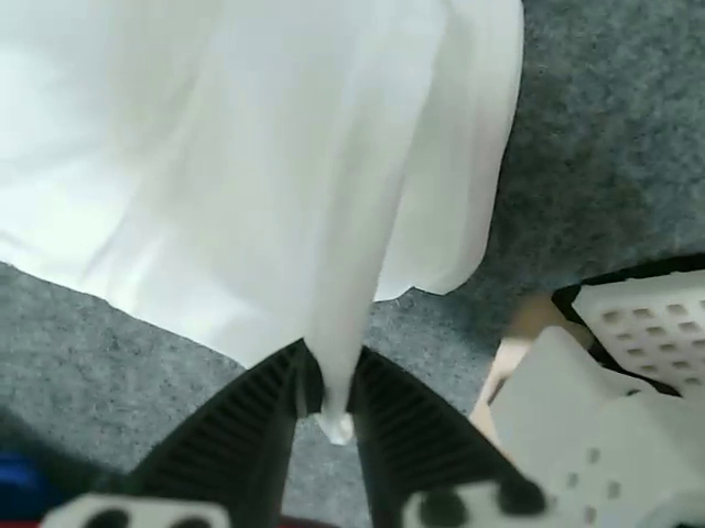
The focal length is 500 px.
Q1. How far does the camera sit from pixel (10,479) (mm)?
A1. around 208 mm

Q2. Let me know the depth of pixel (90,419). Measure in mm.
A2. around 225 mm

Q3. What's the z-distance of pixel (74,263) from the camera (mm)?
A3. around 186 mm

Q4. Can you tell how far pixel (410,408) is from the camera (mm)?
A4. around 101 mm

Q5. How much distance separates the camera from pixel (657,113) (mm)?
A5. around 165 mm

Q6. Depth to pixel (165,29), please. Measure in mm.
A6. around 158 mm

